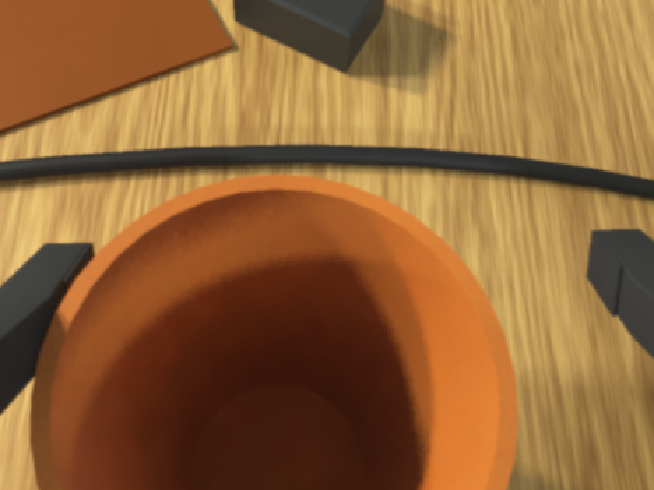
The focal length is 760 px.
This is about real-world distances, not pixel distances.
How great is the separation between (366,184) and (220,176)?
0.05m

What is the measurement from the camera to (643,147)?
10.53 inches

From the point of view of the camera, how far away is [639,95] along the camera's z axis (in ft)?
0.91

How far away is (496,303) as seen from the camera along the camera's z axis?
24.1 centimetres

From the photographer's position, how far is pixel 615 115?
10.72 inches

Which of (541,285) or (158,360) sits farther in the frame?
(541,285)

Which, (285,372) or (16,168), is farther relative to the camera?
(16,168)

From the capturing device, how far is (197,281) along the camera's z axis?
155 mm

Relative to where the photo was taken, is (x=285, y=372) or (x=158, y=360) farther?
(x=285, y=372)

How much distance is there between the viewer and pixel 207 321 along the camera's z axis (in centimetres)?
17.2

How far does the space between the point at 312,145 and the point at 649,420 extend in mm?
134

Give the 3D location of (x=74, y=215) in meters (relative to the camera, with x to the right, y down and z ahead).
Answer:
(-0.080, -0.009, 0.244)

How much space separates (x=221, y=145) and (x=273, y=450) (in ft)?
0.34

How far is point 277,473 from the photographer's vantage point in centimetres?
21.2

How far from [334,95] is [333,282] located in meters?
0.12

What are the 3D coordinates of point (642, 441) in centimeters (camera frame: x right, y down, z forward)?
(9.3, 5.8, 22.6)

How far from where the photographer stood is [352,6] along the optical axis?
0.841 ft
